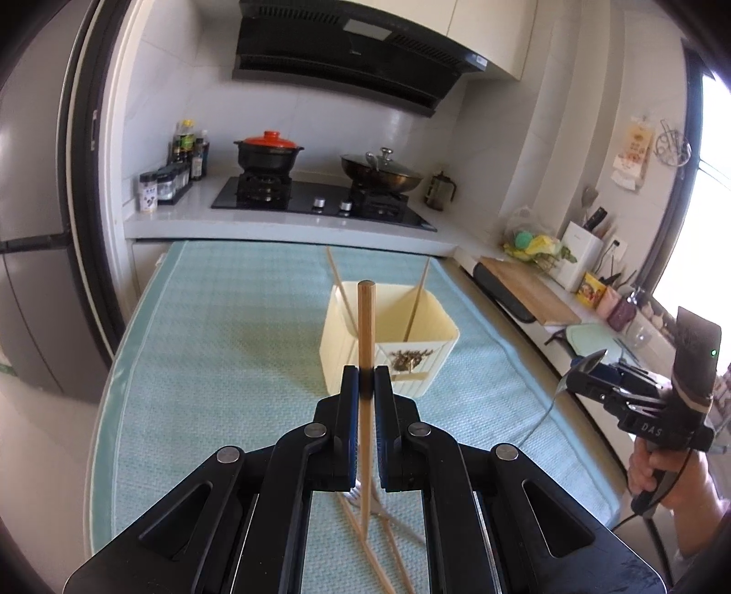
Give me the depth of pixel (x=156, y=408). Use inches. Around 11.0 inches.
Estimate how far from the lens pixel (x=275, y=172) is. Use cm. Somewhere near 84.4 centimetres.
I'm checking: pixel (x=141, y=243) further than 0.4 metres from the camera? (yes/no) Yes
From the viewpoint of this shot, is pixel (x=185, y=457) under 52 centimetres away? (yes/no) Yes
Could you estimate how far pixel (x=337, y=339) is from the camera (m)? 0.351 metres or so.
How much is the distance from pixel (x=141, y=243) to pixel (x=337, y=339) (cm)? Estimated: 65.5 centimetres.
